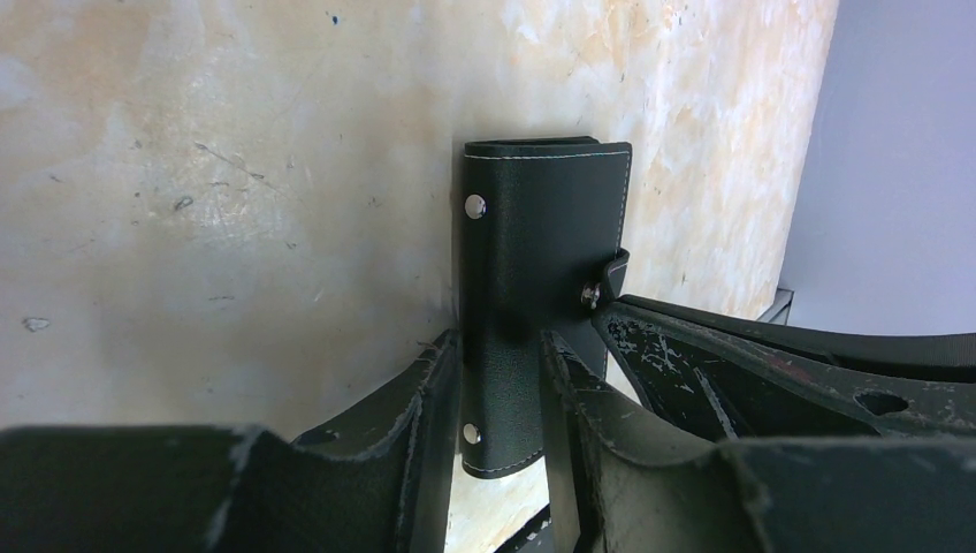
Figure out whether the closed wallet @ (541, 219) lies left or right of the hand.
Right.
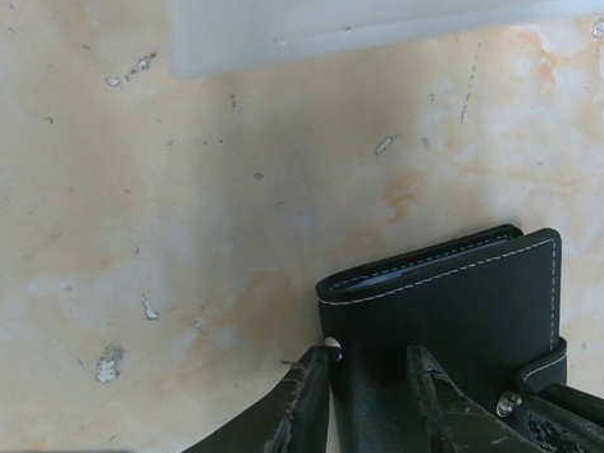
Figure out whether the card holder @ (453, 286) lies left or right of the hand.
Right.
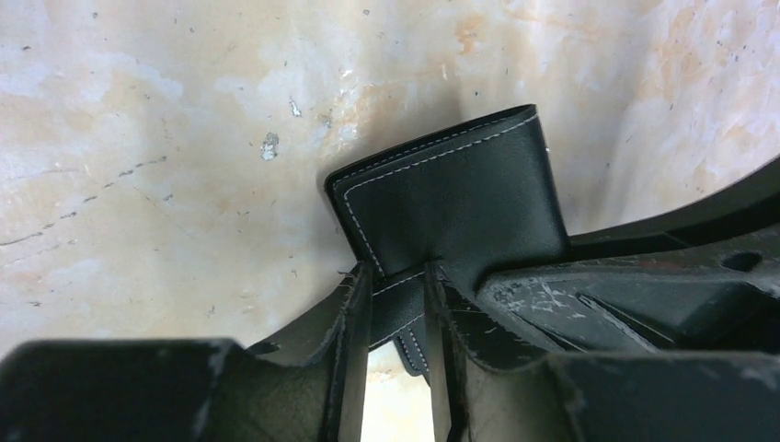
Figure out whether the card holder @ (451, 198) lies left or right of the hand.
Right.
